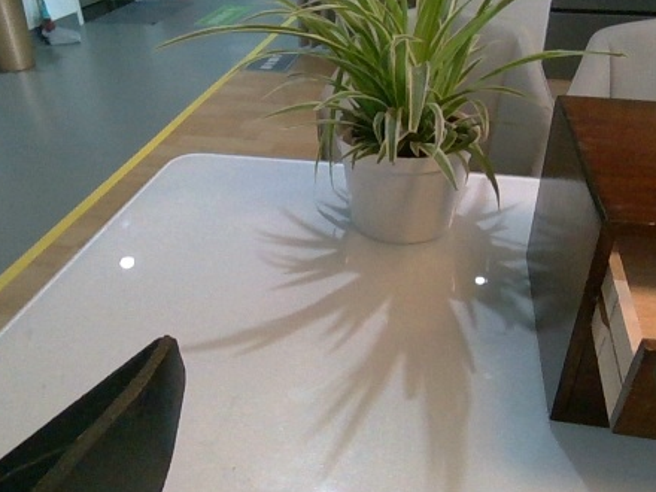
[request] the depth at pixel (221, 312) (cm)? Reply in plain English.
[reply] Pixel (221, 312) has a depth from the camera of 66.3cm.
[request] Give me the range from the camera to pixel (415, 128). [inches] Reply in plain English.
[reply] The distance from the camera to pixel (415, 128) is 25.3in.
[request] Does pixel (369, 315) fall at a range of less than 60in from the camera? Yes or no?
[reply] Yes
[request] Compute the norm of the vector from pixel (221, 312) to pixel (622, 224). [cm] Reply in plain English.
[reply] Taking depth into account, pixel (221, 312) and pixel (622, 224) are 42.6cm apart.
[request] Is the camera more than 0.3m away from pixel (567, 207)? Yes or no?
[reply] Yes
